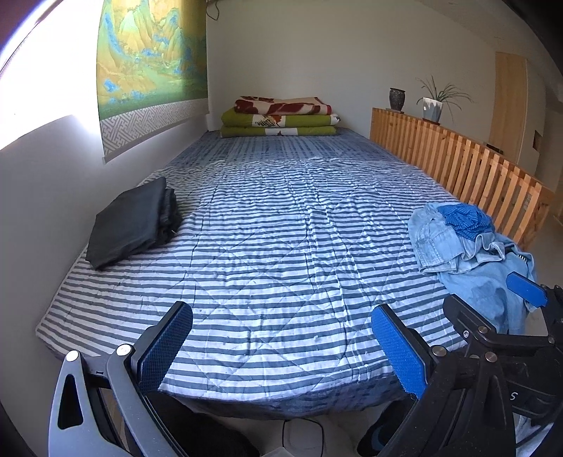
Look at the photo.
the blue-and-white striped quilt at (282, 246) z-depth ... 47.9 cm
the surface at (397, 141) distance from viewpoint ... 113.8 cm
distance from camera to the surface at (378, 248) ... 46.3 cm
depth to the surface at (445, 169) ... 76.4 cm
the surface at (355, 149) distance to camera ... 118.5 cm
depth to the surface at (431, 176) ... 87.9 cm
